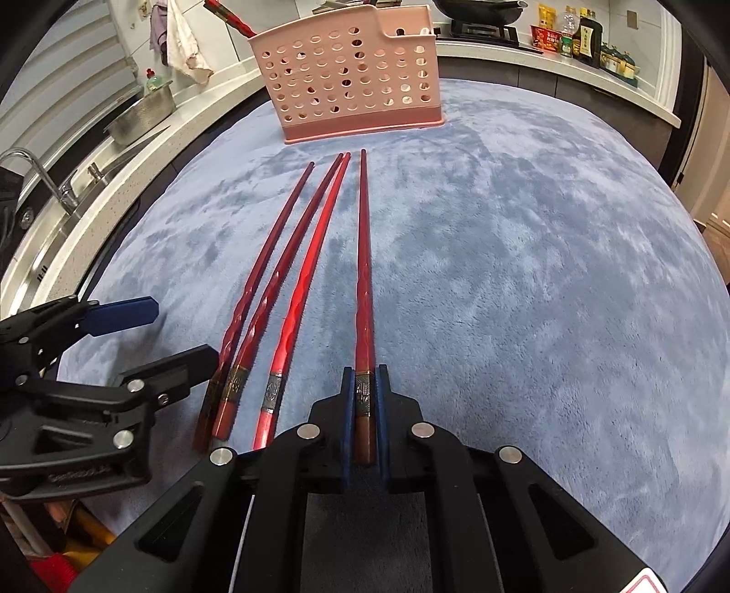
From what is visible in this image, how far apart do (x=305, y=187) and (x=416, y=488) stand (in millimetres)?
219

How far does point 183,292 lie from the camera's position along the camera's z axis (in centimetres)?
17.4

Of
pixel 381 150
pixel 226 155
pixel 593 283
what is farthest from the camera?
pixel 226 155

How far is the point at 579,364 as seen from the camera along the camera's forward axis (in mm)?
103

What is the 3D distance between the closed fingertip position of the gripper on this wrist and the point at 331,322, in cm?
3.7

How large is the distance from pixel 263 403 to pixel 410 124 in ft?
0.93

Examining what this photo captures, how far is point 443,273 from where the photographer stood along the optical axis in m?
0.14

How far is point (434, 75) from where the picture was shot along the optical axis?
0.664 feet

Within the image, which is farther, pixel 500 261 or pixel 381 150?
pixel 381 150

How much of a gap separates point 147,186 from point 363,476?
500 millimetres

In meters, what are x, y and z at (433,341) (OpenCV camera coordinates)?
(0.030, 0.016, 0.127)

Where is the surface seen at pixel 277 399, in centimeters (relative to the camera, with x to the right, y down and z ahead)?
(-4.1, 4.3, 12.1)

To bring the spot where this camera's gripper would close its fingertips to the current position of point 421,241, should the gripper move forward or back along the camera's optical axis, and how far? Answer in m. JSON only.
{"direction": "forward", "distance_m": 0.030}

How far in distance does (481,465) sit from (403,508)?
4.8cm

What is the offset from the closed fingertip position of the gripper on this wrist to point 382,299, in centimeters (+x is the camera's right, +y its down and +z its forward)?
(0.7, -4.0, 1.4)

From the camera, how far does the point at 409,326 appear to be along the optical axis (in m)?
0.13

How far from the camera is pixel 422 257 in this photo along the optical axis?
6.02 inches

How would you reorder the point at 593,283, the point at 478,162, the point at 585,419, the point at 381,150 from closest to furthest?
the point at 585,419 → the point at 593,283 → the point at 478,162 → the point at 381,150

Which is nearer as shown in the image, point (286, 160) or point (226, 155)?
point (286, 160)

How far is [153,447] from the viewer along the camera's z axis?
0.384ft

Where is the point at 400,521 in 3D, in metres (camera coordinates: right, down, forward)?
(0.013, 0.085, 0.087)

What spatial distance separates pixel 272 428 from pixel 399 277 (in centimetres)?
9.9

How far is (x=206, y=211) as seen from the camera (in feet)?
0.75

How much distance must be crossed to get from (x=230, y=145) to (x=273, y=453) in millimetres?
425

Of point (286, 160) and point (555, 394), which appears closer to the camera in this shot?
point (555, 394)

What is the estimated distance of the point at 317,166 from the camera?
0.758 ft

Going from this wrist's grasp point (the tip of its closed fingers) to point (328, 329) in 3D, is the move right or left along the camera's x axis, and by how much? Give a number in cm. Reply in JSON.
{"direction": "left", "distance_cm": 2.0}
